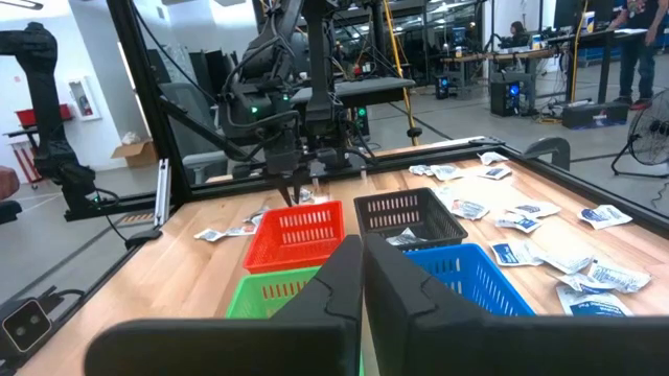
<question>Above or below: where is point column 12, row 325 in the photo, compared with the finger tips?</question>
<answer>In the photo, point column 12, row 325 is below the finger tips.</answer>
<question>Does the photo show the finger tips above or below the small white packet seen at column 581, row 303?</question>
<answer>The finger tips appear above the small white packet seen at column 581, row 303 in the photo.</answer>
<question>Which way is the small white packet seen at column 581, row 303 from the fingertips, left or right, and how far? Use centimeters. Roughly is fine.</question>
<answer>22 cm to the right to line up with the small white packet seen at column 581, row 303.</answer>
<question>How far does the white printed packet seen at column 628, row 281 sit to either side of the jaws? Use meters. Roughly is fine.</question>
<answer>For the white printed packet seen at column 628, row 281: 0.28 m to the right.</answer>
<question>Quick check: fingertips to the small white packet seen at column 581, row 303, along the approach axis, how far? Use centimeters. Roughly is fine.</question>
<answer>Approx. 16 cm.</answer>
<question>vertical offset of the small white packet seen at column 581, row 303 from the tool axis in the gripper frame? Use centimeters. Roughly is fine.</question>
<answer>The TCP, moving up or down in the gripper's frame to center on the small white packet seen at column 581, row 303, needs to go 15 cm down.</answer>
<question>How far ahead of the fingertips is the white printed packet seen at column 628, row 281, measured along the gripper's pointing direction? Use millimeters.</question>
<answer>About 183 mm along the axis.</answer>
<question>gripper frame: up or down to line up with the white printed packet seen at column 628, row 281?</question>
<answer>For pointing at the white printed packet seen at column 628, row 281, the required vertical shift in gripper coordinates is down.</answer>
